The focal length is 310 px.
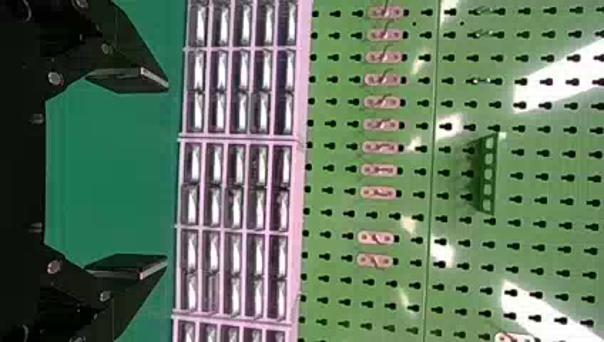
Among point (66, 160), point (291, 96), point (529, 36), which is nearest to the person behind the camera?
point (66, 160)

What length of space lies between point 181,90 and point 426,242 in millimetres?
590

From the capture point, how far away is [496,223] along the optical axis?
65.1cm

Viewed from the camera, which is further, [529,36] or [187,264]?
[529,36]

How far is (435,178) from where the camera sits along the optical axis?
662 millimetres

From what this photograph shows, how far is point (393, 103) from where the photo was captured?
67.2 cm

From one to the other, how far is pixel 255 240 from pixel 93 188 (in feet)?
0.874

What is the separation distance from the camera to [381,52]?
67.6 cm

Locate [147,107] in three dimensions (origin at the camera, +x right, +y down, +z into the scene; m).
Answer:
(-0.249, -0.106, 0.487)

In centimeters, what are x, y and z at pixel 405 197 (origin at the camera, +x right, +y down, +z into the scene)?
(22.2, 5.1, 67.0)

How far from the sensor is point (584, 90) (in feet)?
2.054

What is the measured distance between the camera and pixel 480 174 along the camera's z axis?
0.630m

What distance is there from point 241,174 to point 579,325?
0.749 m

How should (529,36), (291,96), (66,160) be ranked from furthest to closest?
(529,36) → (291,96) → (66,160)

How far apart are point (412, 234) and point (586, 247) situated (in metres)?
0.346

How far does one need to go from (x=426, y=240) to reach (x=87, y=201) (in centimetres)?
61.7

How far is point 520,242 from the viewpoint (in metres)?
0.640

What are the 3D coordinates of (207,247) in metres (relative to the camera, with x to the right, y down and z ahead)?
(-0.179, 0.136, 0.571)

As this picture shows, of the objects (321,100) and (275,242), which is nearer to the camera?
(275,242)

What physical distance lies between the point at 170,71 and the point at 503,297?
800 mm

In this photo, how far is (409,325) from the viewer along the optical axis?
668 mm

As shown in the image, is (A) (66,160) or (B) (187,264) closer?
(A) (66,160)

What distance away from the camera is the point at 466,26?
65.5 centimetres
